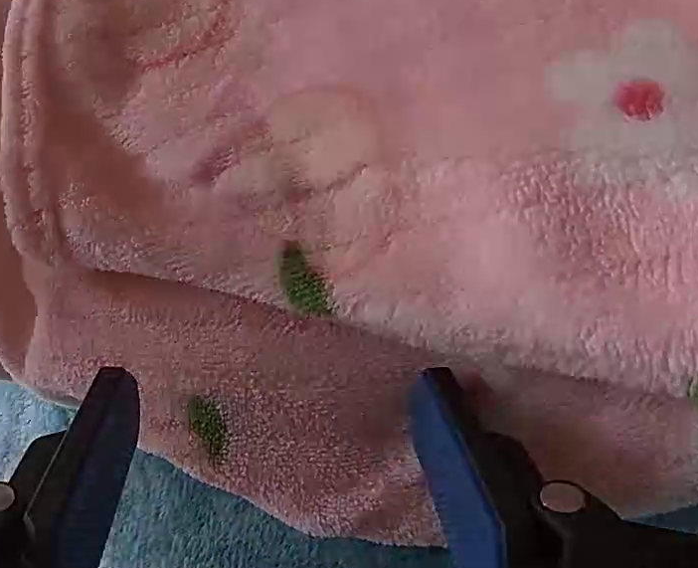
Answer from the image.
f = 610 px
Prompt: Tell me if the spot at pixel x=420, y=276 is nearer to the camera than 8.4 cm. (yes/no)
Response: No.

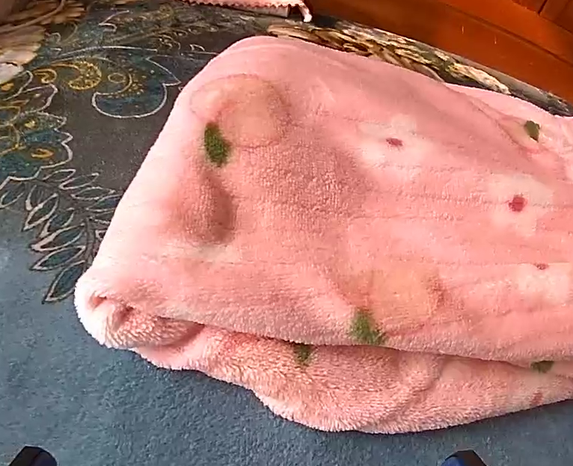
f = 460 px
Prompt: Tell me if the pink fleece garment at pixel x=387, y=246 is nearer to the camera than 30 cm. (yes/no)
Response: Yes.

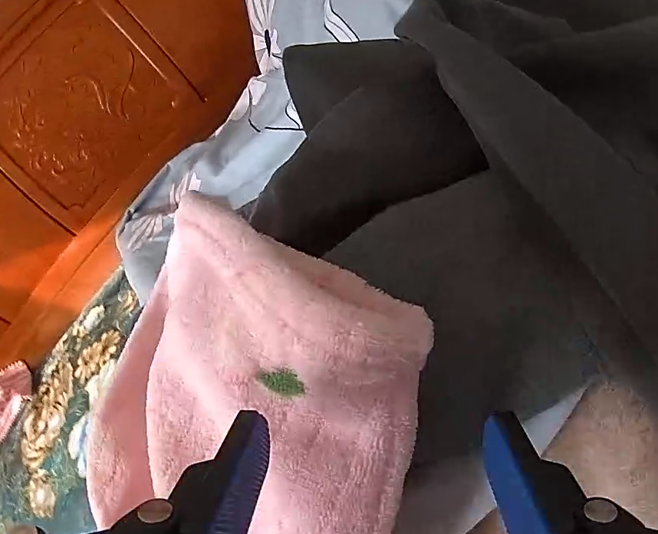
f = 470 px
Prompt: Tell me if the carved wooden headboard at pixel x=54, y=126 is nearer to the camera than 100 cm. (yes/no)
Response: Yes.

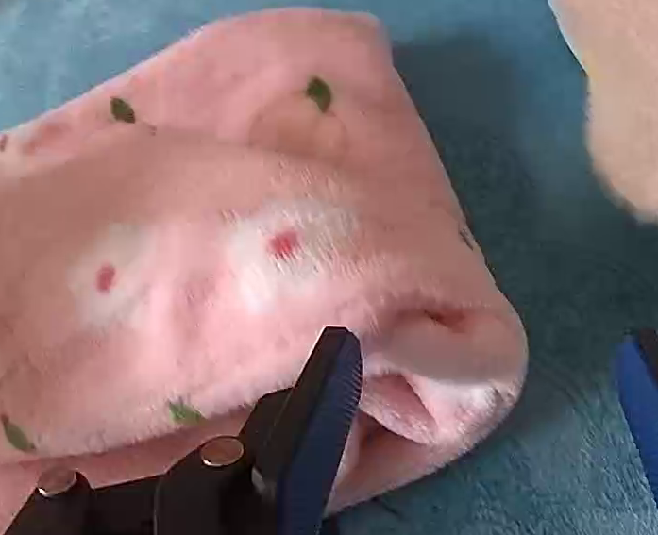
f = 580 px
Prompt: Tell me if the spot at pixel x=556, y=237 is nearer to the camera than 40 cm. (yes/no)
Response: Yes.

